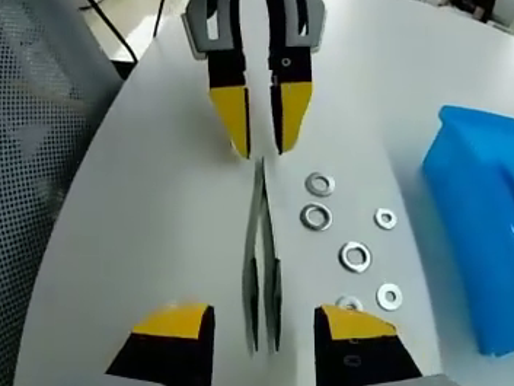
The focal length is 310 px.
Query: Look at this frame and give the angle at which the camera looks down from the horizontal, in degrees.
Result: 52 degrees
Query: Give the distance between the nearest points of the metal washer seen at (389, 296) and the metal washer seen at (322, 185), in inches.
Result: 3 in
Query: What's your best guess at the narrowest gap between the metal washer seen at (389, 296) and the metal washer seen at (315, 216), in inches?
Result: 2 in
